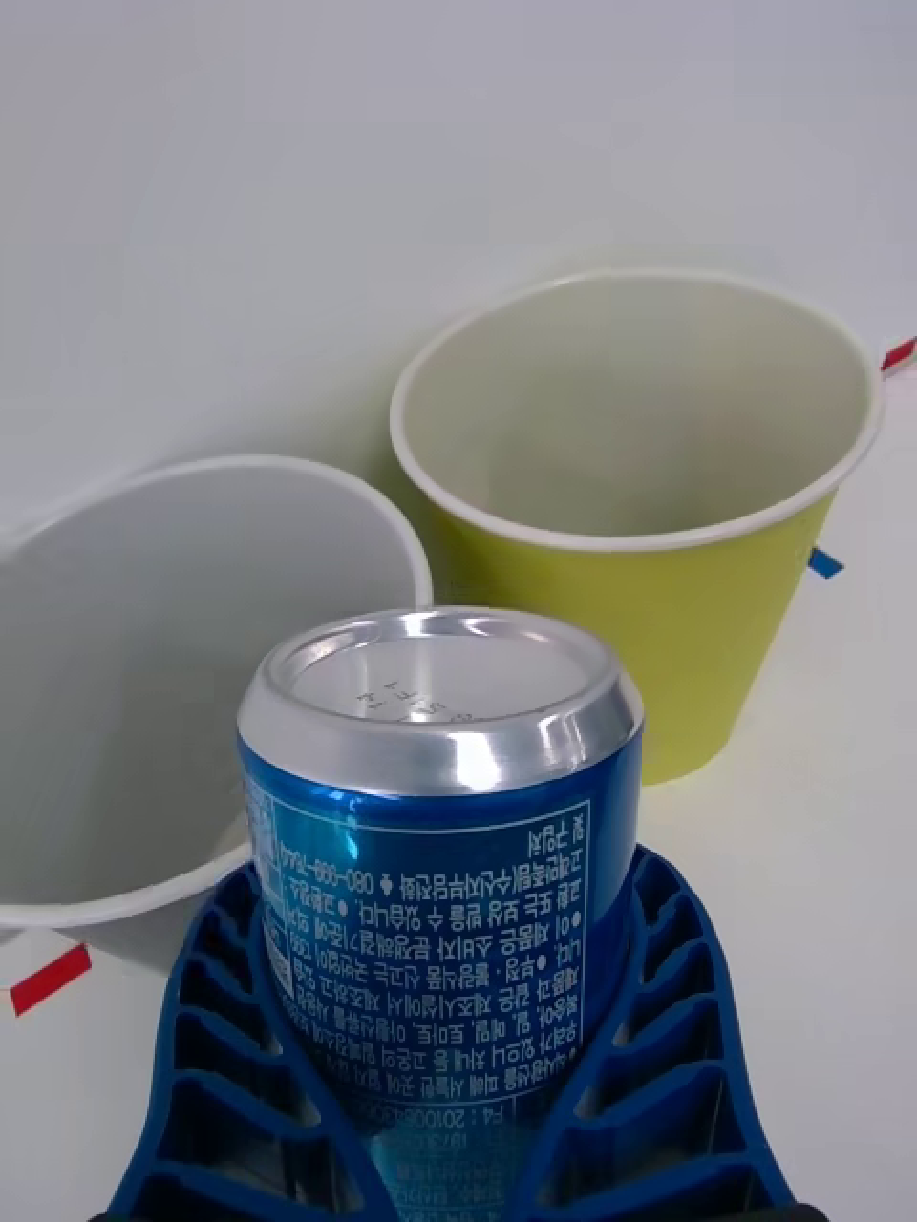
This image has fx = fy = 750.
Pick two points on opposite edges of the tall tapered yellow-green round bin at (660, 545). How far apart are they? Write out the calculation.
True size: about 20.1 cm
Edge pixels: (504, 304), (789, 601)
Size in pixels = sqrt((789 - 504)^2 + (601 - 304)^2) = 412 px
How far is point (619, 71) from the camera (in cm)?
35.6
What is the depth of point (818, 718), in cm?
47.4
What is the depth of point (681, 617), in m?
0.309
